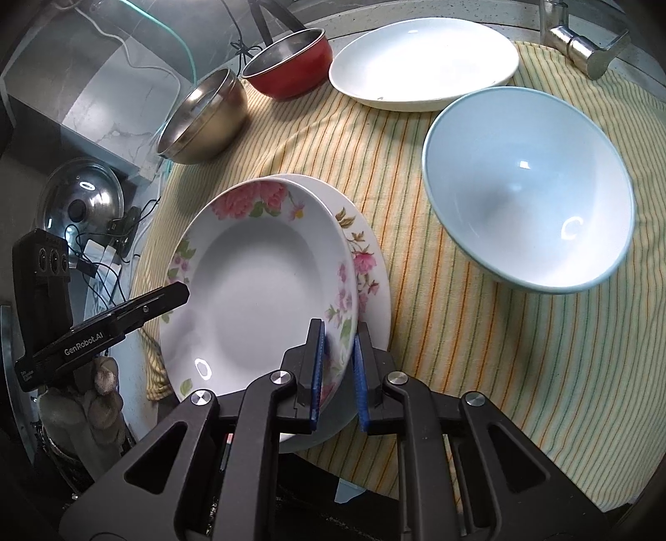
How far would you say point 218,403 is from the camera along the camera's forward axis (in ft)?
0.22

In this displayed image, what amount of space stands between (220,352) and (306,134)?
0.672 feet

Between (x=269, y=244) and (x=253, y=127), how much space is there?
0.19 metres

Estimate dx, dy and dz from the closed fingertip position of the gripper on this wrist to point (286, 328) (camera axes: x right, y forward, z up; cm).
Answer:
(-3.1, 2.8, -0.4)

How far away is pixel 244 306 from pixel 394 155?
0.16 meters

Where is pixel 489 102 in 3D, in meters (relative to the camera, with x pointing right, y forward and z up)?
(0.084, 0.100, 0.087)

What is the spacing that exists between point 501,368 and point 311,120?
0.26m

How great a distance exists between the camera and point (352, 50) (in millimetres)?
207

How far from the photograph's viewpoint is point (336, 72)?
19.7cm

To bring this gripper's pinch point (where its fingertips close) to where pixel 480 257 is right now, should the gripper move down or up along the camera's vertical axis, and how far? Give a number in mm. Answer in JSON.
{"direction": "up", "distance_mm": 39}

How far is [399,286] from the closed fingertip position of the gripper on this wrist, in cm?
5.0

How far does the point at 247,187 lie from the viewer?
170 millimetres

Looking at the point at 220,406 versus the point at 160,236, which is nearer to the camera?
the point at 220,406

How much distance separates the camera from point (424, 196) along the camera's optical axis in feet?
0.52

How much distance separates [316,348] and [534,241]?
129mm

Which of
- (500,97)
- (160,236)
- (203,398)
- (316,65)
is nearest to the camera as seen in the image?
(203,398)

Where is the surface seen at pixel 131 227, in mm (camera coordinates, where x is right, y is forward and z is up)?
(-482, 468, 85)

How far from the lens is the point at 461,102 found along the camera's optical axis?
0.342 ft

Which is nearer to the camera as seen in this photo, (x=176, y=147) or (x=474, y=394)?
(x=474, y=394)

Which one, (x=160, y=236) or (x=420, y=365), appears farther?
(x=160, y=236)

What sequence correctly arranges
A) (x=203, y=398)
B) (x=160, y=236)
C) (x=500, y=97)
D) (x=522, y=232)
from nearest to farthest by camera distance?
1. (x=203, y=398)
2. (x=500, y=97)
3. (x=522, y=232)
4. (x=160, y=236)

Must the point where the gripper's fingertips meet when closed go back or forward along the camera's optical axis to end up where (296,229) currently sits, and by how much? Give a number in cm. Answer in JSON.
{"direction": "forward", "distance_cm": 2.9}

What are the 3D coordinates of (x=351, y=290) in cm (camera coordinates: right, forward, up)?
(0.8, 11.5, -1.2)

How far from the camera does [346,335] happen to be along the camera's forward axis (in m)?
0.11

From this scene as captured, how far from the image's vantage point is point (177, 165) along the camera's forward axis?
1.164 feet

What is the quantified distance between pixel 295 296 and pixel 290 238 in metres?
0.04

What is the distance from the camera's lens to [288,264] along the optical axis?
167mm
